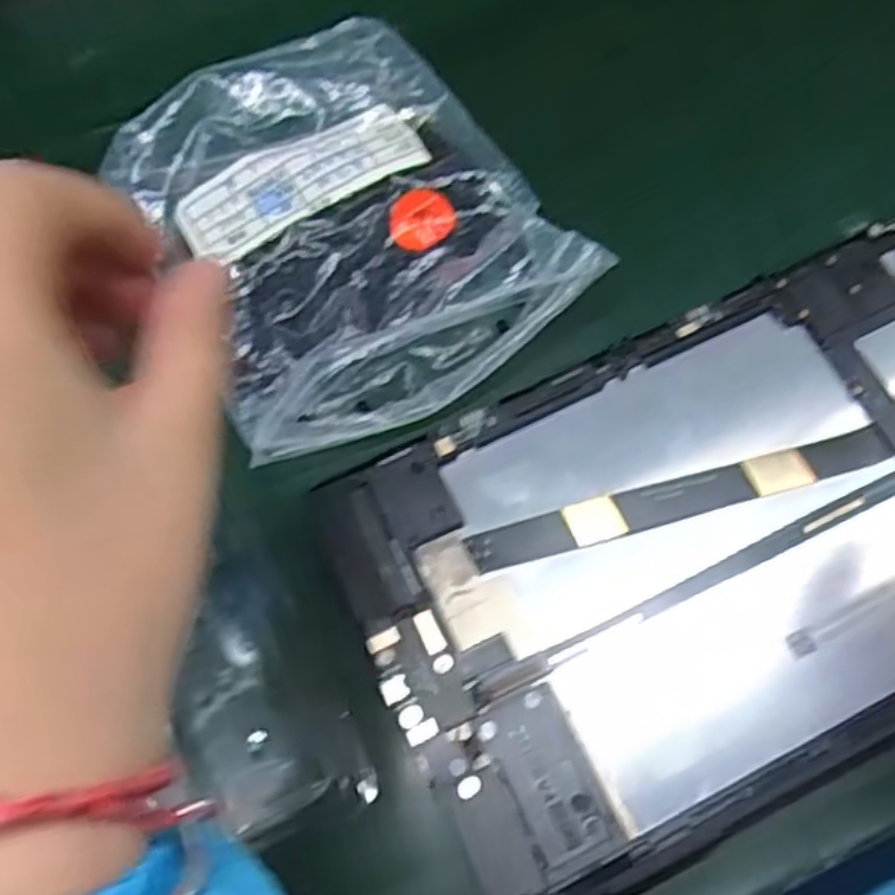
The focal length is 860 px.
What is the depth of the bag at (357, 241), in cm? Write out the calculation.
Opposite edges: (245, 446), (612, 253)
Actual span: about 16.1 cm
Span in pixels = sqrt((612 - 245)^2 + (446 - 253)^2) = 415 px
Depth = focal length * actual span / span in pixels = 860 * 16.1 / 415 = 33.4 cm
